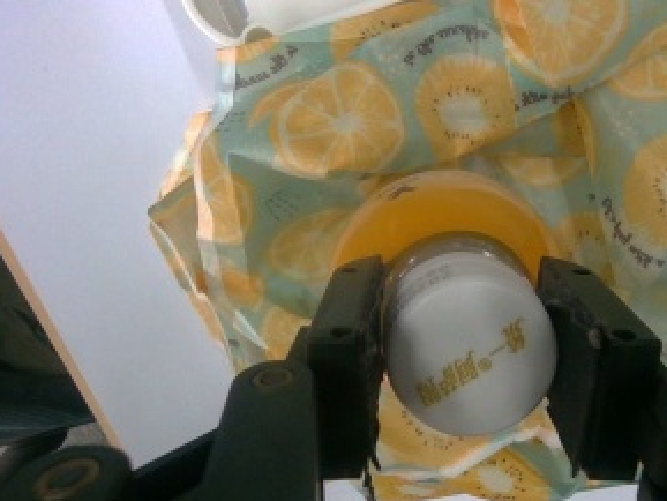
[request] Suppose a robot must pull the white cap @ [469, 352], not push it, so it lines up with the image centre. Which side of the white cap @ [469, 352] should the gripper hold, right or left?
[reply] Left.
[request] With y growing downward, would a filter keeping objects whose y is greater than the y of the white cap @ [469, 352] keep the bottle @ [460, 238]?
[reply] No.
[request] Would the white cap @ [469, 352] have to move rightward in the picture to reach its centre?
[reply] No.
